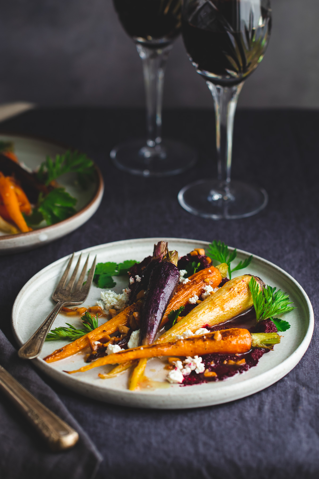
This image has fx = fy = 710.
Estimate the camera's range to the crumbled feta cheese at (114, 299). 63.3 centimetres.
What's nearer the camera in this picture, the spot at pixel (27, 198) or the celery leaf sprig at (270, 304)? The celery leaf sprig at (270, 304).
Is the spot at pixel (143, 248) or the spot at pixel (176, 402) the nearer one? The spot at pixel (176, 402).
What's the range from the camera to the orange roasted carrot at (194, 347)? 56.6 centimetres.
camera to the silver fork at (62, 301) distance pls 64.3 centimetres.
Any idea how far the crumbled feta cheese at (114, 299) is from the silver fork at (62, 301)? 4.9 centimetres.
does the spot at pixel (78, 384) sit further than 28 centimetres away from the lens Yes.
